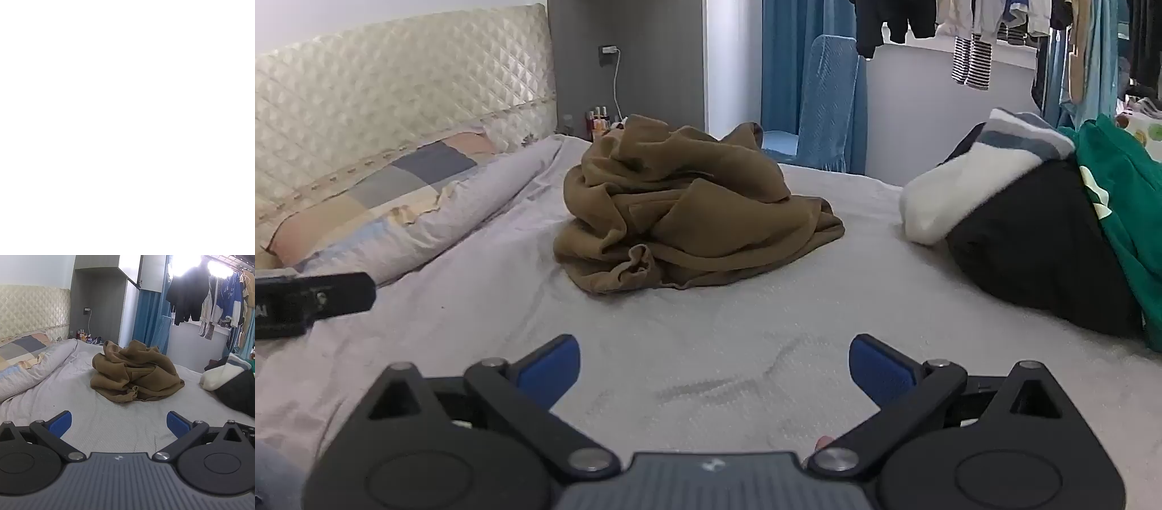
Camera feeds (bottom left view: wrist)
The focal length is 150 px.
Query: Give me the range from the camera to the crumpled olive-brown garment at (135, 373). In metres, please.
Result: 0.640m
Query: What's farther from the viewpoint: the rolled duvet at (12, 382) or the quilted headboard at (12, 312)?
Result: the quilted headboard
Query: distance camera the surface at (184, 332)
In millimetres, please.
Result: 2483mm
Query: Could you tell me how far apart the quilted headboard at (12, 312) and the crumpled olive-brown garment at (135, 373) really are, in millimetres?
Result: 913mm
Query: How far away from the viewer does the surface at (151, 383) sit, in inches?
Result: 25.8in
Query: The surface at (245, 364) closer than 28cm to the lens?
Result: no
